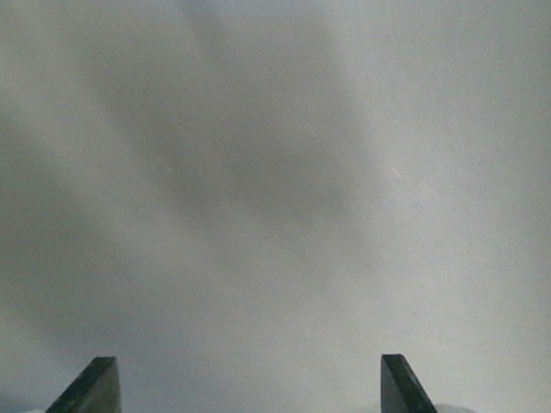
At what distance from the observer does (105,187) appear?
271 millimetres

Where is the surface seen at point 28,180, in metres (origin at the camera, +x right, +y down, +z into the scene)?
(-0.148, -0.016, 0.269)

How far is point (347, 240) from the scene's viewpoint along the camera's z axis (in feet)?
0.946

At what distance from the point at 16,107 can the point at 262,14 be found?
5.64 inches

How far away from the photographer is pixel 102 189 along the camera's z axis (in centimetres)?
27.2

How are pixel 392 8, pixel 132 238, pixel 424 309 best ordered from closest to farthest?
pixel 392 8 → pixel 132 238 → pixel 424 309

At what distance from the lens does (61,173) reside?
0.874 feet

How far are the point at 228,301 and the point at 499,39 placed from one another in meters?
0.230

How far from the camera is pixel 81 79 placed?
236 mm

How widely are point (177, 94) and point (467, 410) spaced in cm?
35.0

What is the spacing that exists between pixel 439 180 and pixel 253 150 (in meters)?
0.111

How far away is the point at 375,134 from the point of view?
0.250 meters

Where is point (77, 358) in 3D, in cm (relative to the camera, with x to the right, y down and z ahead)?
(-15.7, 12.1, 35.2)

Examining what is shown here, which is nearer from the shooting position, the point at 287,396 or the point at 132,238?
the point at 132,238

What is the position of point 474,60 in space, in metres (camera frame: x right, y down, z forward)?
(0.101, -0.074, 0.228)

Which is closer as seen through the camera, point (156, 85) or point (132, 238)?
point (156, 85)

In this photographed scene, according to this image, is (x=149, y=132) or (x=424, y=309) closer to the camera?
(x=149, y=132)

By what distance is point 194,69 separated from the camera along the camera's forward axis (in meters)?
0.233

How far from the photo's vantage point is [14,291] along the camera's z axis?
31.6 cm

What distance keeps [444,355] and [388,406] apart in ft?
0.771

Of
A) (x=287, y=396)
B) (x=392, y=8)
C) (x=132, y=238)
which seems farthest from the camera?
(x=287, y=396)

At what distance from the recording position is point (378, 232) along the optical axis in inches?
11.20

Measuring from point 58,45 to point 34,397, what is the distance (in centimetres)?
30.5
